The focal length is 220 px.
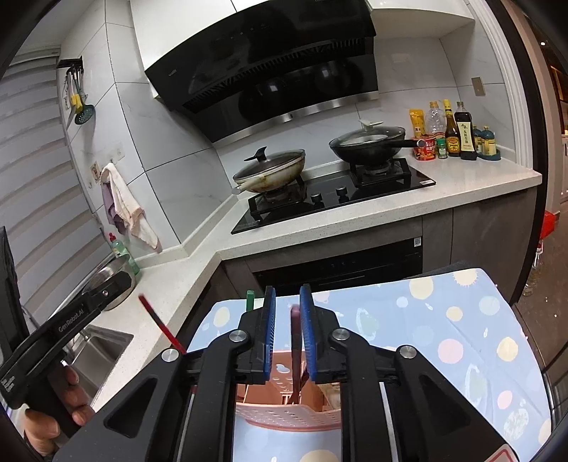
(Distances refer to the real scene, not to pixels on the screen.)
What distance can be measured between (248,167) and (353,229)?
0.526m

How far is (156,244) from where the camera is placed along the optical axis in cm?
75.7

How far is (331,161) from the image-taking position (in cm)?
109.1

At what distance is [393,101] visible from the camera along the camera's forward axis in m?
0.866

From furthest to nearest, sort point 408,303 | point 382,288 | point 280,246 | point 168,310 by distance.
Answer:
point 280,246 → point 168,310 → point 382,288 → point 408,303

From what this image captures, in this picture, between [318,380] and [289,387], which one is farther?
[289,387]

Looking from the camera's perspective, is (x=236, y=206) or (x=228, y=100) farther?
(x=236, y=206)

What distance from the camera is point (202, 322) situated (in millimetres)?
515

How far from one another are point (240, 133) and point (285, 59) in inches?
18.47

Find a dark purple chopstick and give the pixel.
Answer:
(295, 351)

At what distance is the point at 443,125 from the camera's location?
0.779 m

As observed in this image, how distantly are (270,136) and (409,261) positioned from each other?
894mm

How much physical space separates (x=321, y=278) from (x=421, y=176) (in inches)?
20.50

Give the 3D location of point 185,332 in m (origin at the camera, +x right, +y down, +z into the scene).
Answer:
(-0.262, 0.244, 0.497)

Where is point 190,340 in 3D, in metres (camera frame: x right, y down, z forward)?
(-0.251, 0.270, 0.501)

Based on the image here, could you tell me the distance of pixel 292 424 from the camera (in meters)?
0.212

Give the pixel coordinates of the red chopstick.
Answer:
(159, 321)

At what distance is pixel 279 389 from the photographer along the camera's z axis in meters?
0.245

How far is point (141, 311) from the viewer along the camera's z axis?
53.9cm
